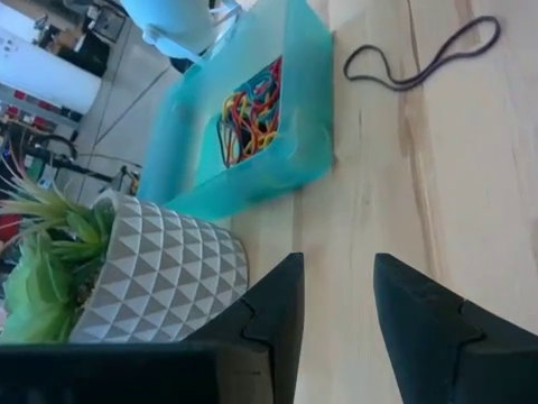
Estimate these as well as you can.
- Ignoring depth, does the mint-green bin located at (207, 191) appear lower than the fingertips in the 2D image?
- No.
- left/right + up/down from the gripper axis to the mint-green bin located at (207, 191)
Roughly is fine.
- Left: 10 centimeters and down: 4 centimeters.
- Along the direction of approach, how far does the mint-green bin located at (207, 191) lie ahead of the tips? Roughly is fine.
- Around 21 centimeters.
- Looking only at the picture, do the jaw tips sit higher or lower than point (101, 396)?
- Higher.
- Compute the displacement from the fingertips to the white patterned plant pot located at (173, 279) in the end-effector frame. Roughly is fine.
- Left: 11 centimeters, down: 9 centimeters and forward: 14 centimeters.
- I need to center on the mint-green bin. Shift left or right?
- Left.
